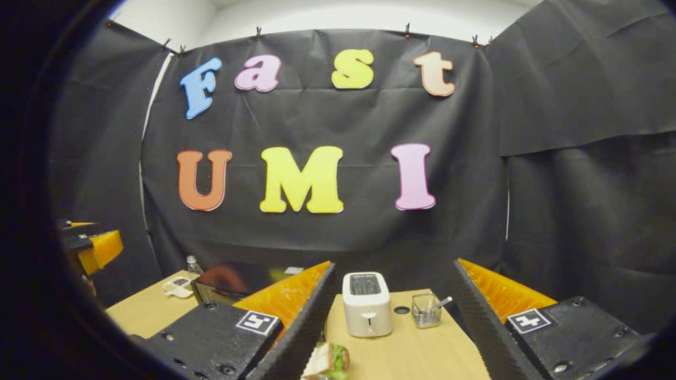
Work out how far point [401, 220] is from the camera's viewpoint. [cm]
About 90.5 cm
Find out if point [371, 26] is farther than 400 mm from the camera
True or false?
True
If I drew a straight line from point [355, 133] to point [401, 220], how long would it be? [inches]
About 17.9 in
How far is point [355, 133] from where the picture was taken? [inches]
About 36.8 in
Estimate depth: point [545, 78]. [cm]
About 47.5 cm
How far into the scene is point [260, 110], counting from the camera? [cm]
About 95.8 cm
